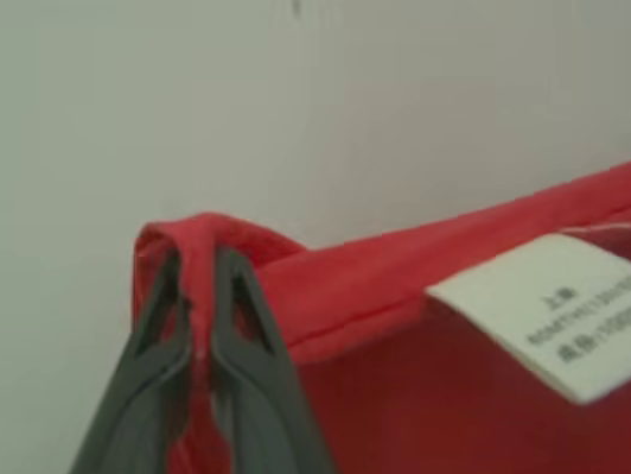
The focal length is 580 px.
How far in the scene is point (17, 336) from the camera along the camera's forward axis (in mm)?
290

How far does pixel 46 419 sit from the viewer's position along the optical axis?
305 millimetres

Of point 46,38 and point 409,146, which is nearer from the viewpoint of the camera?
point 46,38

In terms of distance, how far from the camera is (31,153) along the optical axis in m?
0.278

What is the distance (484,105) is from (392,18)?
76mm

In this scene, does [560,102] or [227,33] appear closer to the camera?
[227,33]

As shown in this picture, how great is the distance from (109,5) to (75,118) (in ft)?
0.201

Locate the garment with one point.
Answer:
[501, 466]

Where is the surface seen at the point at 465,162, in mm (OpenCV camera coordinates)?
(85, -44, 364)

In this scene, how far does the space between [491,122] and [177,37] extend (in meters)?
0.190

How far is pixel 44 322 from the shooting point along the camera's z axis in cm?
29.4

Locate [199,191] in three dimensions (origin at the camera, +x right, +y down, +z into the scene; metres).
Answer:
(-0.063, -0.024, 0.311)

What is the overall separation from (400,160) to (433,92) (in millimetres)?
43

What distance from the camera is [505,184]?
37.6 cm

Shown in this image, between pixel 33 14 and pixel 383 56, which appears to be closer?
pixel 33 14

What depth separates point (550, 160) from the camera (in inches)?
15.11

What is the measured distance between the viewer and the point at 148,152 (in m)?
0.299

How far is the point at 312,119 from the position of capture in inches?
12.90
